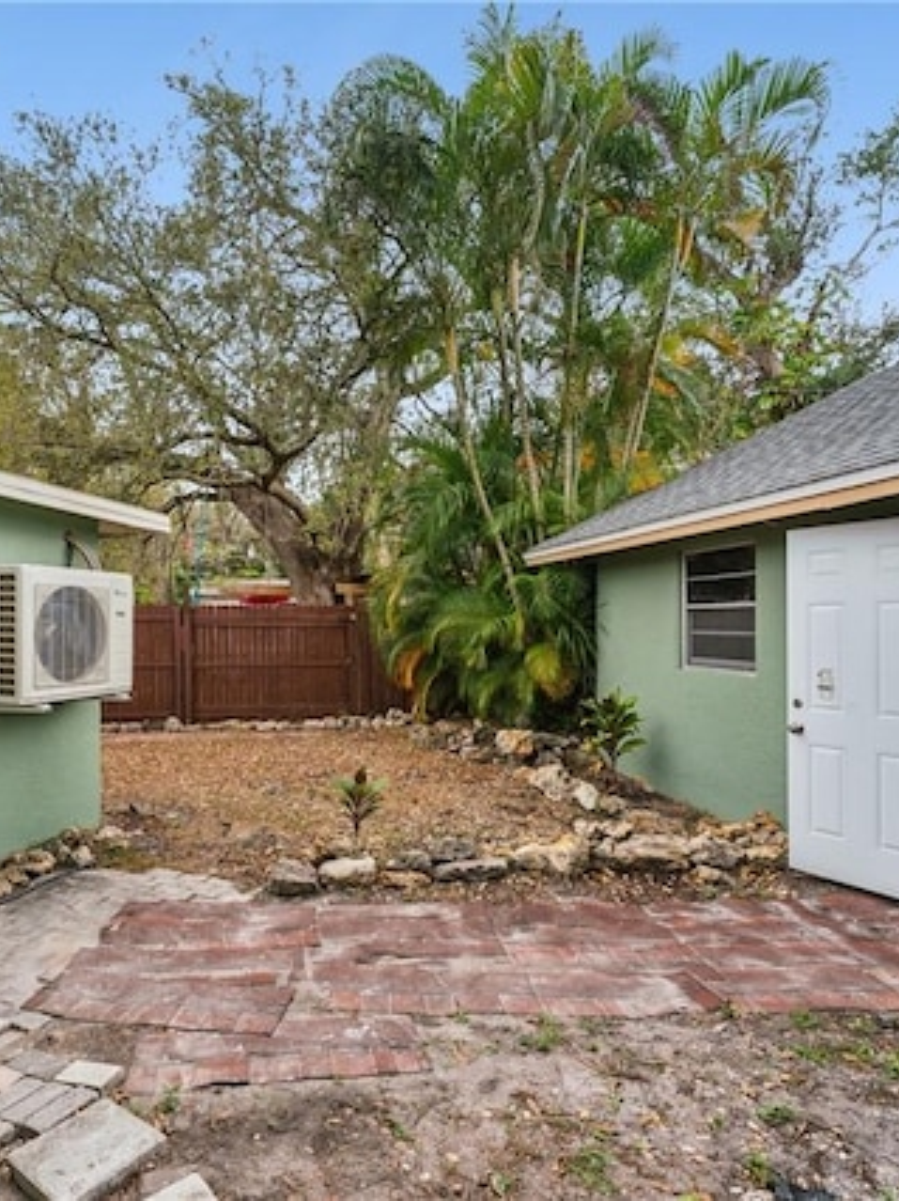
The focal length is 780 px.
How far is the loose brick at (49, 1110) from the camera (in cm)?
234.4
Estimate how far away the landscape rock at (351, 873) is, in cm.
445.3
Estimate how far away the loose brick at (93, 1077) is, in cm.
252.0
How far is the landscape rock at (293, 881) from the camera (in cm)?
434.0
